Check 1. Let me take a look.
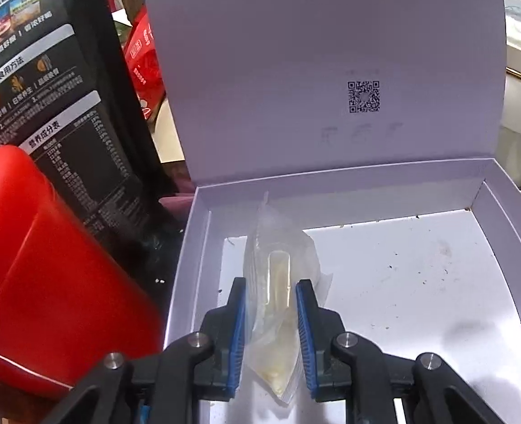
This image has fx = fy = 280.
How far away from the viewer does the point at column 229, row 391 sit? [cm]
Close to 6.4 cm.
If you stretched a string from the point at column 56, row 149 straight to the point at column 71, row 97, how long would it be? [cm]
The distance is about 3.2 cm.
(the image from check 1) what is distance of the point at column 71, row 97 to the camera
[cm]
12.7 cm.
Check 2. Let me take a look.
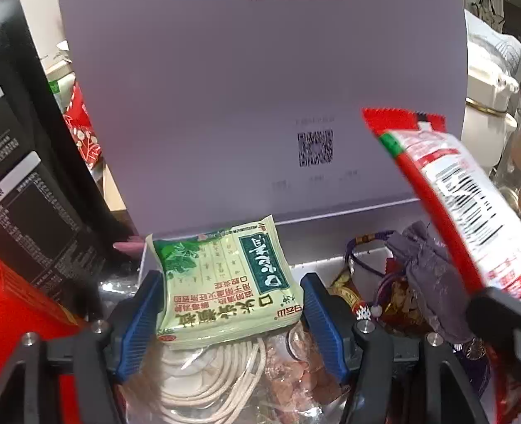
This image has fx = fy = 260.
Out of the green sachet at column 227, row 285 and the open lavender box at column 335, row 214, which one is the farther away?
The open lavender box, it's more distant.
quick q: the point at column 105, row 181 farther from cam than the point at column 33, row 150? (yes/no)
Yes.
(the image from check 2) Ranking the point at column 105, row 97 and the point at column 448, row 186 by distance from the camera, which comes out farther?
The point at column 105, row 97 is farther.
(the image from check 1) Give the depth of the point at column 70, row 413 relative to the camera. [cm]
About 4.4 cm.
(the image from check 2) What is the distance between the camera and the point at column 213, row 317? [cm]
Its depth is about 10.3 cm.
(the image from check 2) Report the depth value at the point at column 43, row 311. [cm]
That's 8.5 cm.
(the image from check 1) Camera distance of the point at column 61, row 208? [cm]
It's 9.9 cm away.
